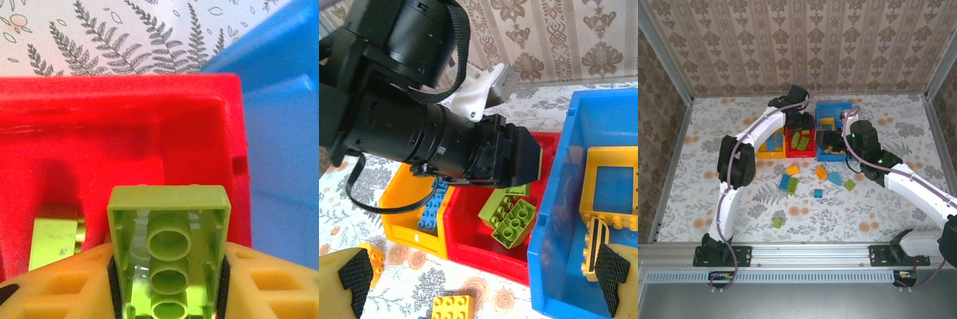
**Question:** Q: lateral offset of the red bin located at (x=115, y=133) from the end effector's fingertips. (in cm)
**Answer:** 3.1 centimetres to the left

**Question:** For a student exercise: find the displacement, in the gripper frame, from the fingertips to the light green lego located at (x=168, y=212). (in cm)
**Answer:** 0.0 centimetres to the left, 2.7 centimetres up and 1.1 centimetres back

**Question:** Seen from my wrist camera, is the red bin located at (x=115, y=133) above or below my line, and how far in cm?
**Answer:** 1.8 centimetres up

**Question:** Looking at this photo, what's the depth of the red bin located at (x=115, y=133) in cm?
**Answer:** 15.7 centimetres

